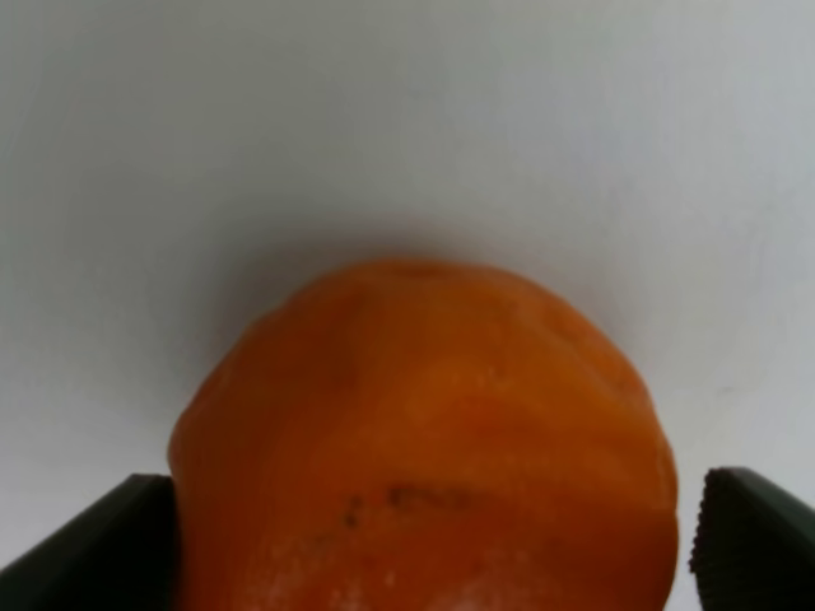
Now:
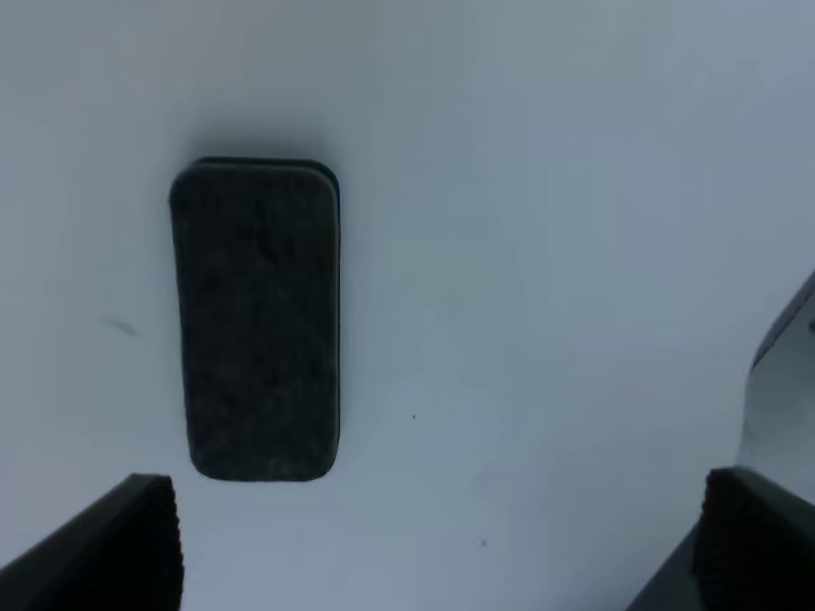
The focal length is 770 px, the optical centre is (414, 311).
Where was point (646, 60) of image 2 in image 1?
out of view
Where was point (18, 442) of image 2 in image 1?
out of view
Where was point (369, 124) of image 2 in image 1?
out of view
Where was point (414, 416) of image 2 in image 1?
out of view
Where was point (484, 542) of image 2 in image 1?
out of view
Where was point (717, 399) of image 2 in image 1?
out of view
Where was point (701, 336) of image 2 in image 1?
out of view
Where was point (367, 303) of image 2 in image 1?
out of view
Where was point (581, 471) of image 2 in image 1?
out of view
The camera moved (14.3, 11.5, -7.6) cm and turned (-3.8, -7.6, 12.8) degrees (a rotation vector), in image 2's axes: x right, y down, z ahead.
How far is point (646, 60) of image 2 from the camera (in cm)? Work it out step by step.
Same point in image 1: out of view, so can't triangulate
Depth ≈ 23.9 cm
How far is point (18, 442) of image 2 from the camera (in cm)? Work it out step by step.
Same point in image 1: out of view, so can't triangulate
Depth ≈ 28.3 cm
